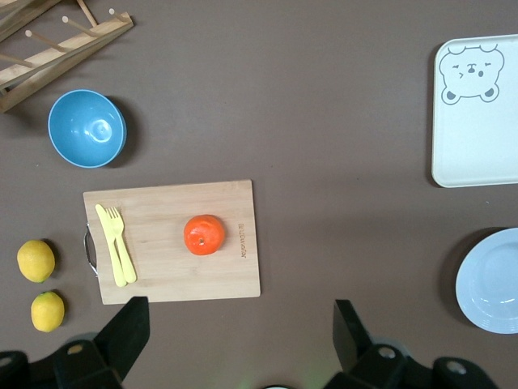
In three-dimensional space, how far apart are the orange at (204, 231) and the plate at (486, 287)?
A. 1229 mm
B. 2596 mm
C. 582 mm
C
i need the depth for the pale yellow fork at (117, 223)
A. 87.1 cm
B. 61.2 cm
B
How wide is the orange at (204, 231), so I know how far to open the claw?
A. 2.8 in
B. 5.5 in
A
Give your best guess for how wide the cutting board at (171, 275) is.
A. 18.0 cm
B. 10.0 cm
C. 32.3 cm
C
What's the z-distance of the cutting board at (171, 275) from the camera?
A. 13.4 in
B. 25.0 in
B
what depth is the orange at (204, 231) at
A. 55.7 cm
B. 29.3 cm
A
